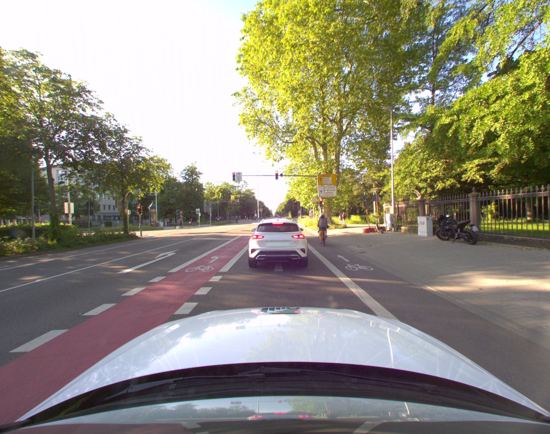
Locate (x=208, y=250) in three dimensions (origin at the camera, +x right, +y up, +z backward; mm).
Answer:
(-3079, -1553, -11212)

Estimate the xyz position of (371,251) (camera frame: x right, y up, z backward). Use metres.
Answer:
(4.00, -1.42, -9.86)

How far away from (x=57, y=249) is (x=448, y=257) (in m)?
19.4

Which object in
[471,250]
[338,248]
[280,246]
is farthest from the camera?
[338,248]

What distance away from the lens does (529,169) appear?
65.0 ft

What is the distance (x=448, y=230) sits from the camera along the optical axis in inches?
399

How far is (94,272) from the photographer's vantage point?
6973 millimetres

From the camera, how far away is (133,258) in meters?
9.25

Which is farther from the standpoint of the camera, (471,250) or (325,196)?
(325,196)

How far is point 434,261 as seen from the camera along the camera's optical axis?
7.19m

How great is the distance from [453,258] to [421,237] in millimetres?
5130

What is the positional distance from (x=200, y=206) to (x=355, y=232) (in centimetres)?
5471

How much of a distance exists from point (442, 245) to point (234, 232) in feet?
60.7

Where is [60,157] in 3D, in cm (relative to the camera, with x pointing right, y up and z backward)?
(-1178, 327, -1333)

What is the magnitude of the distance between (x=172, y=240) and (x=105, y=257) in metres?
7.41

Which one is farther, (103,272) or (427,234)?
(427,234)

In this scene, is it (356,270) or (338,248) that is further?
(338,248)

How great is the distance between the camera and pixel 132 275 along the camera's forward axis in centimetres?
663

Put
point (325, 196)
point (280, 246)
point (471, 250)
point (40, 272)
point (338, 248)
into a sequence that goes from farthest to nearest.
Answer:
point (325, 196) > point (338, 248) > point (471, 250) > point (40, 272) > point (280, 246)

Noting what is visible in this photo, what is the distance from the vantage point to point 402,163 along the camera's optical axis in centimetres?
1752

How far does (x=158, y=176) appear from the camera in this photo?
22.2 m

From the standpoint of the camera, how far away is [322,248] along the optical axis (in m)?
11.6

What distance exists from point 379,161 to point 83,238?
26.2 metres
